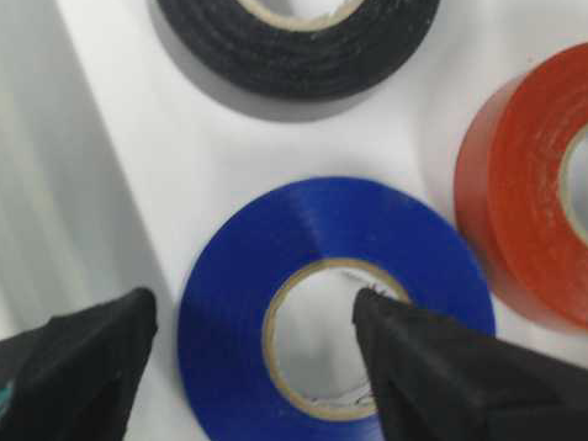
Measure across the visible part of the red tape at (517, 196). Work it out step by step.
True size ~ 6.5 cm
Opposite edges: (559, 54), (559, 328)
Apparent size = 328 - 54 = 274 px
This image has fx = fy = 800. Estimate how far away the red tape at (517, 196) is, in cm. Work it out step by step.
Distance = focal length * true size / apparent size = 800 * 6.5 / 274 = 19.0 cm
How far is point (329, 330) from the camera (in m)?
0.200
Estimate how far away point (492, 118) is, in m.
0.191
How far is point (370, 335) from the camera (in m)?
0.146
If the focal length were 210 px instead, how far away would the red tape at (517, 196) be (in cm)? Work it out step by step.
Distance = focal length * true size / apparent size = 210 * 6.5 / 274 = 5.0 cm
